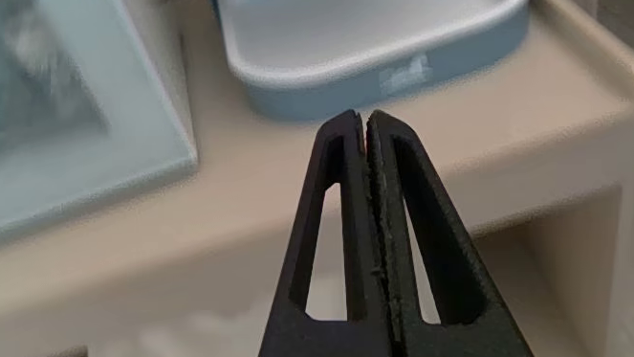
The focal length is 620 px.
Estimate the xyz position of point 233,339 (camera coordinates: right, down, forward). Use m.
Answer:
(-0.108, 0.208, 0.816)

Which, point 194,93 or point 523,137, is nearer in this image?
point 523,137

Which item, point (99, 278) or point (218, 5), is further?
point (218, 5)

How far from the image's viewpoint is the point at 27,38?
0.530 m

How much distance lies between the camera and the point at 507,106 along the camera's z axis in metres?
0.606

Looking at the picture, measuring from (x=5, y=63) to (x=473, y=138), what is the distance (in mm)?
427

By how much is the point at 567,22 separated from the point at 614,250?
261 mm

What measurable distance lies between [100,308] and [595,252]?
0.571 metres

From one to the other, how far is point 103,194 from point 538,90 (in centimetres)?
44.9

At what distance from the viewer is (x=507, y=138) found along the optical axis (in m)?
0.574

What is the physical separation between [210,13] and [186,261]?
0.442 metres

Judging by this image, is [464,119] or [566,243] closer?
[464,119]

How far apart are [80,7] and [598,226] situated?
600 millimetres

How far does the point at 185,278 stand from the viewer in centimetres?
58.6

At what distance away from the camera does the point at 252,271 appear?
601 millimetres

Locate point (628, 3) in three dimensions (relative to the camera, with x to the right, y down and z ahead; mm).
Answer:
(1036, -583, 2054)

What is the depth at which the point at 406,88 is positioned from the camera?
2.107 feet

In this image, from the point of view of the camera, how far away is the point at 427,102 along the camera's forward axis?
0.637 meters

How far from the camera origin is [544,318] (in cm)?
97.4

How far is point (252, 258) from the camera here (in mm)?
589

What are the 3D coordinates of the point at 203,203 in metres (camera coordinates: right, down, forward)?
(-0.111, 0.024, 0.612)
